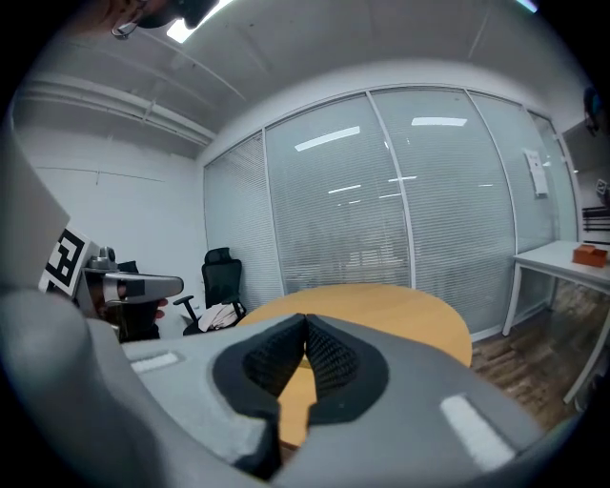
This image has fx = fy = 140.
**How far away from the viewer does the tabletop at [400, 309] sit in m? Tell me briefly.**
About 0.563 m from the camera.

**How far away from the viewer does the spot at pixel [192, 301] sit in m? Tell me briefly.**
About 1.586 m from the camera.

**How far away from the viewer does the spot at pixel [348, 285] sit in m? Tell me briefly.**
About 1.037 m from the camera.

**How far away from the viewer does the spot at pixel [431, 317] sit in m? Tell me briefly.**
About 0.432 m from the camera.

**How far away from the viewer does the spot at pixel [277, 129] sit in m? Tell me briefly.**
About 1.278 m from the camera.

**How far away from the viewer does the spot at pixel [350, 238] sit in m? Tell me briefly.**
About 1.099 m from the camera.

